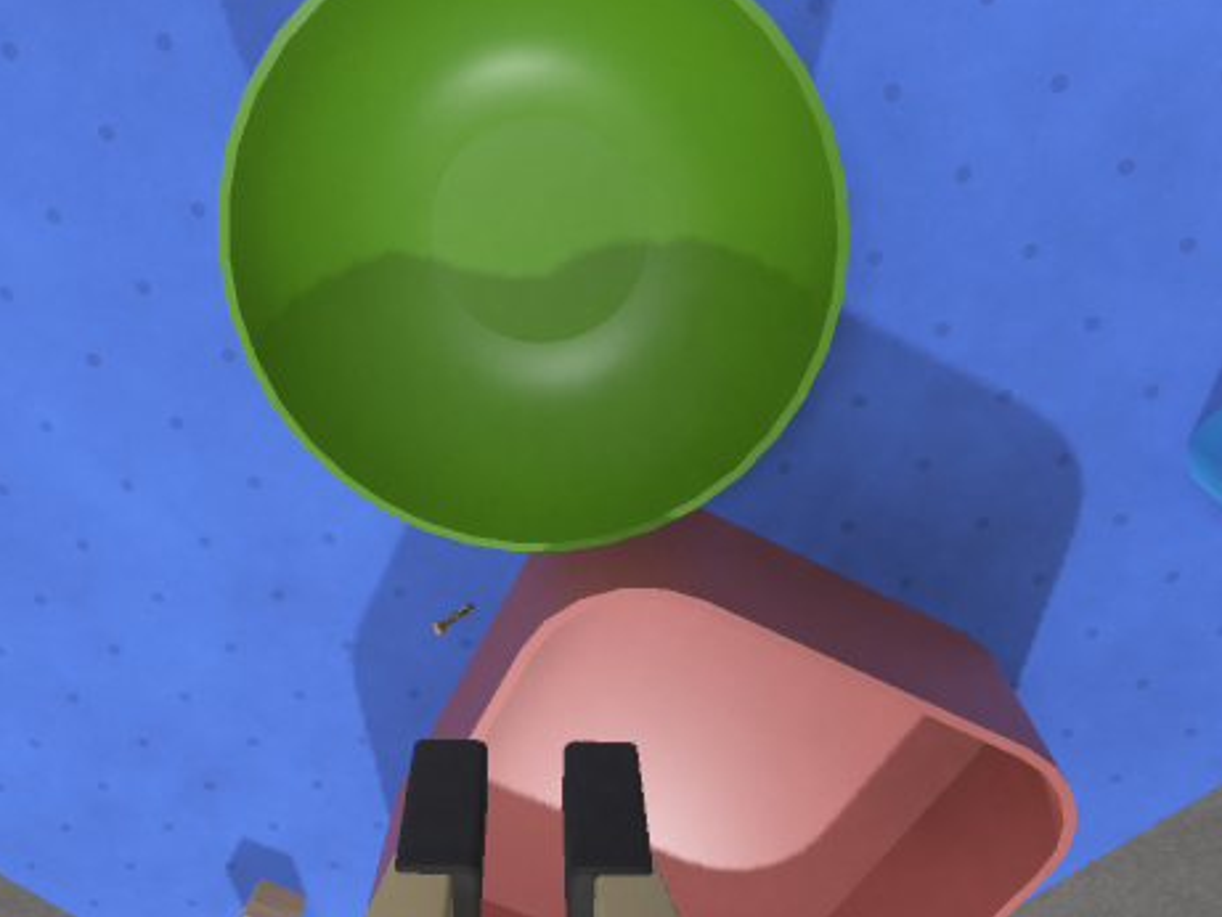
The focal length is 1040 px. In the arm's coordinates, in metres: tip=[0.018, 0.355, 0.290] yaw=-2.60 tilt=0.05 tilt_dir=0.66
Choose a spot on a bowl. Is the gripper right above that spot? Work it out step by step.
Bowl: at (534, 234)
Going straight down, the gripper lands at: (576, 247)
Offset right in the picture ≈ -0.013 m
Offset up in the picture ≈ 0.003 m
Picture right, in the arm's axes = (cos(yaw), sin(yaw)) = (cos(-2.60), sin(-2.60)) = (-0.857, -0.516)
Picture up, in the arm's axes = (-sin(yaw), cos(yaw)) = (0.516, -0.857)
Move = offset right × picture right + offset up × picture up = -0.013 × (-0.857, -0.516) + 0.003 × (0.516, -0.857) = (0.013, 0.004) m
Goal = tip + move = (0.018, 0.355) + (0.013, 0.004) = (0.031, 0.359) m
Distance to move = √(0.013² + 0.004²) = 0.014 m
Lined up (within 0.02 m)? 0.014 < 0.02, so yes
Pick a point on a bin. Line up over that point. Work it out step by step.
Bin: at (748, 793)
Going straight down, the gripper lands at: (576, 247)
Offset right in the picture ≈ 0.082 m
Offset up in the picture ≈ -0.222 m
Picture right, in the arm's axes = (cos(yaw), sin(yaw)) = (cos(-2.60), sin(-2.60)) = (-0.857, -0.516)
Picture up, in the arm's axes = (-sin(yaw), cos(yaw)) = (0.516, -0.857)
Move = offset right × picture right + offset up × picture up = 0.082 × (-0.857, -0.516) + (-0.222) × (0.516, -0.857) = (-0.185, 0.148) m
Goal = tip + move = (0.018, 0.355) + (-0.185, 0.148) = (-0.167, 0.503) m
Distance to move = √((-0.185)² + 0.148²) = 0.237 m
Lined up before the move (within 0.02 m)? 0.237 ≥ 0.02, so no
